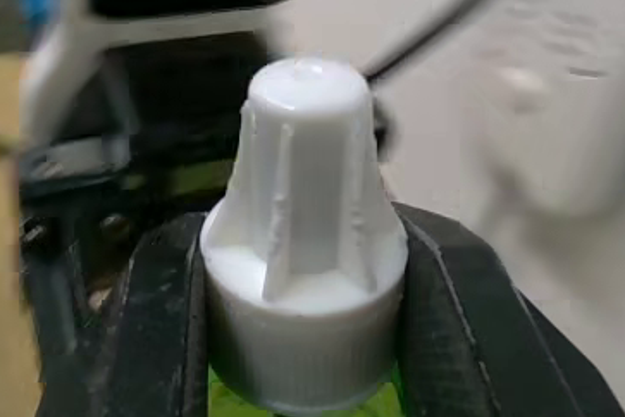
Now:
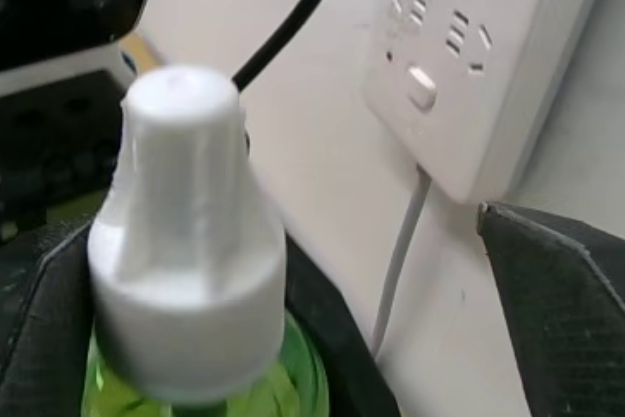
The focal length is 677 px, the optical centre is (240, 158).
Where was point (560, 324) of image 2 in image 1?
on the gripper
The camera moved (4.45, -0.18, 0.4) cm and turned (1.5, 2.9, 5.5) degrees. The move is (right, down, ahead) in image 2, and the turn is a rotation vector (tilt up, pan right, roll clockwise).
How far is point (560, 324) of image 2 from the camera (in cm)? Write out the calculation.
Match in image 1: it moves with the camera, so can't triangulate
Depth by eye ≈ 8.1 cm
